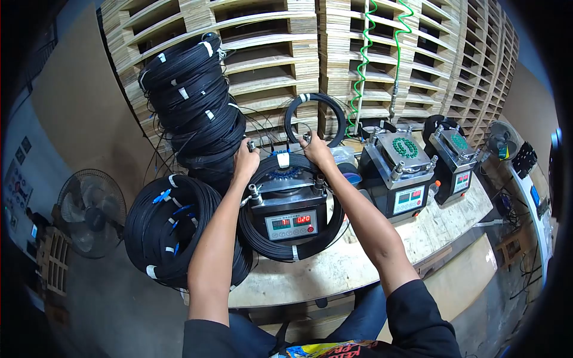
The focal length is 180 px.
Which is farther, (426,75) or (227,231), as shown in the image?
(426,75)

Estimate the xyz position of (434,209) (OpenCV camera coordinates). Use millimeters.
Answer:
(724, 161, 645)

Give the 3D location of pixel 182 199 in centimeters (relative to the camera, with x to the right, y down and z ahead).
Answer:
(-33.5, 7.8, 53.5)

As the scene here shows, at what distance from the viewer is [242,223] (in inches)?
18.92

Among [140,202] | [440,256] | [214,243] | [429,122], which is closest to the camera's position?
[214,243]

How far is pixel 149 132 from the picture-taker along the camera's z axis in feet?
2.785

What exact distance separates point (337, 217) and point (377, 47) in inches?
43.45

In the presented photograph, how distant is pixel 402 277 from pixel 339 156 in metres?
0.570

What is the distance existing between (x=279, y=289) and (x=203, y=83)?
737 mm

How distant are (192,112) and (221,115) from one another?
0.117 metres

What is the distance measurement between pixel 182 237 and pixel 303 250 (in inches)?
17.23

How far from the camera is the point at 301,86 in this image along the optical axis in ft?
2.778

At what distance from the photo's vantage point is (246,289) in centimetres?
53.9

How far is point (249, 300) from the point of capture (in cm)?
51.2

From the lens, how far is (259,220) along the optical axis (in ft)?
1.725

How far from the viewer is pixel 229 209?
1.170ft

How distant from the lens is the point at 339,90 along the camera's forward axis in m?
0.867

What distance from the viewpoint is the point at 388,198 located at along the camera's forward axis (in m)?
0.543

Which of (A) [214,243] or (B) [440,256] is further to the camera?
(B) [440,256]

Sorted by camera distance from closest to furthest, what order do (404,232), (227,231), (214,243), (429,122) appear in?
(214,243)
(227,231)
(404,232)
(429,122)

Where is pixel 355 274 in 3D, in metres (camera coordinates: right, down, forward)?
(0.254, 0.349, 0.544)

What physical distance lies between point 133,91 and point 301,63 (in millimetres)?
892
